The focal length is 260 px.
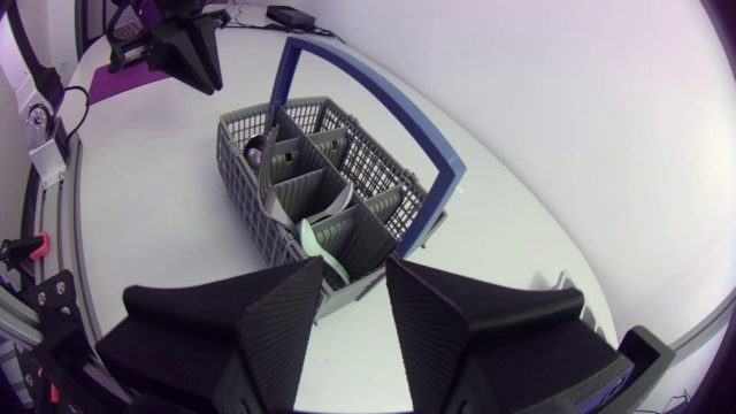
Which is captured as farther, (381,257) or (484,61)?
(484,61)

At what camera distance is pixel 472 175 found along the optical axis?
54.7 centimetres

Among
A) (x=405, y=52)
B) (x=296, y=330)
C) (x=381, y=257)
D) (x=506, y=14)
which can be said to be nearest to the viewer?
(x=296, y=330)

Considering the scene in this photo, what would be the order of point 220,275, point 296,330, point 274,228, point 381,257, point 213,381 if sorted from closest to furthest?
point 213,381 → point 296,330 → point 274,228 → point 381,257 → point 220,275

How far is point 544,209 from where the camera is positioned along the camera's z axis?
582 mm

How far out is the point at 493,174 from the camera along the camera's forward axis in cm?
59.1

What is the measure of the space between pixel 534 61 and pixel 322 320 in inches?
28.35

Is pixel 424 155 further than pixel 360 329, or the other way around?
pixel 424 155

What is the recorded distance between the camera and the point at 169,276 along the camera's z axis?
0.23 metres

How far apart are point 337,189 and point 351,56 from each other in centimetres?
12.1

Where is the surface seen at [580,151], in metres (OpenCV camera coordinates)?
(0.570, -0.109, 0.483)

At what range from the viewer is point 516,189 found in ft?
1.93

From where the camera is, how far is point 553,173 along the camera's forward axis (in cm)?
55.8

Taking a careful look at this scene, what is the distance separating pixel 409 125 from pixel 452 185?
0.151ft

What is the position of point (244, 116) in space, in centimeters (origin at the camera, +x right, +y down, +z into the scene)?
(-12.6, -8.6, 26.4)

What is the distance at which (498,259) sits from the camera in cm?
40.3

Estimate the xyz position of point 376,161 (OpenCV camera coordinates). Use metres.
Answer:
(0.022, -0.038, 0.303)

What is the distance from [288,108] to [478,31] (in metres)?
0.60

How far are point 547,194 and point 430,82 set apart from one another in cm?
48.6

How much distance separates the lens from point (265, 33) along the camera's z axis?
0.77 metres

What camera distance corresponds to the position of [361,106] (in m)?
0.58

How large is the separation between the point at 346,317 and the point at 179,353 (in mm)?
264

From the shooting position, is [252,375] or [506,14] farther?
[506,14]
